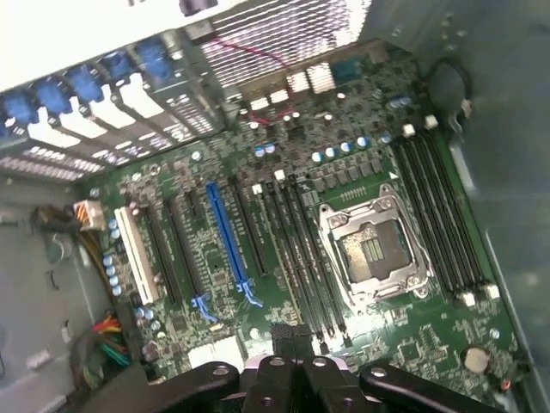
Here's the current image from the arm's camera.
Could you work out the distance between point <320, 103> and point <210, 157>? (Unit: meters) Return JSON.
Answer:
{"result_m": 0.109}
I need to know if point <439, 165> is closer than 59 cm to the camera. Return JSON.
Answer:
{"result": true}
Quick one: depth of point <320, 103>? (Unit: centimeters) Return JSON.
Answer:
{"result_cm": 30.2}
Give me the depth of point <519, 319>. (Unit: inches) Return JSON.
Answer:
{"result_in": 10.9}
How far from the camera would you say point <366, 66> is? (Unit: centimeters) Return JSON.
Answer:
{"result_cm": 29.7}
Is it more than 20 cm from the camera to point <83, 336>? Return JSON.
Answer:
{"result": true}
